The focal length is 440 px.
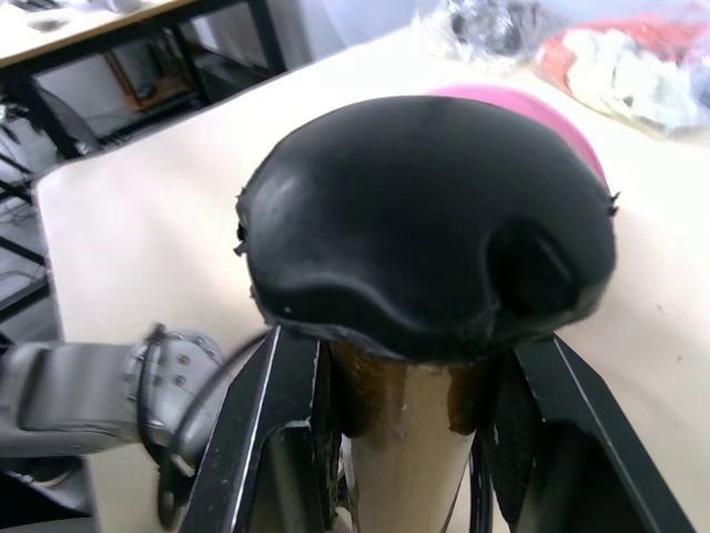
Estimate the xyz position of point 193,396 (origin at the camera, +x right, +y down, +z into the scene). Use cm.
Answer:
(-8.7, 7.1, 23.4)

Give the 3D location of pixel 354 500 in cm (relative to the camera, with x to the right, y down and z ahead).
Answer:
(0.0, 5.5, 10.0)

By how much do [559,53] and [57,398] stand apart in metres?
0.64

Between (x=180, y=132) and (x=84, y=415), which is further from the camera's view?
(x=180, y=132)

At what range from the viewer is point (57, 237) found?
55.9cm

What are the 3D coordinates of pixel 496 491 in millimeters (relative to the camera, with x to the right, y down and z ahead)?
(25, 39, 73)

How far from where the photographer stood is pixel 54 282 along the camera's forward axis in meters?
0.49

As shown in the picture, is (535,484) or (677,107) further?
(677,107)

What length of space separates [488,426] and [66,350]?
0.27m

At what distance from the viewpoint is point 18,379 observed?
0.766 ft

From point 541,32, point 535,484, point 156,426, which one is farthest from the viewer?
point 541,32

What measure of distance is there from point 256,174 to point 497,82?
0.64m

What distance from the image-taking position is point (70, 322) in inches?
17.05

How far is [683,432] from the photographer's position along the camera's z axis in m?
0.25

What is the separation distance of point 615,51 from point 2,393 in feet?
2.08

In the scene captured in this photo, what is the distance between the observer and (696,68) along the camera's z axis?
0.43 metres

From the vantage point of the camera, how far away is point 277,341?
69 mm

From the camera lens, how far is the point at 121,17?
121.4 cm

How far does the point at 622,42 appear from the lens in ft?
1.60

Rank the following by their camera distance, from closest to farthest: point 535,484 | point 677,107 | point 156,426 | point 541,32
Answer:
point 535,484 → point 156,426 → point 677,107 → point 541,32

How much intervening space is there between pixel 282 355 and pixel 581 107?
1.890 feet

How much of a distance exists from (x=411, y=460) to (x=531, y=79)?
0.64 metres

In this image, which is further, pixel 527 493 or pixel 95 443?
pixel 95 443
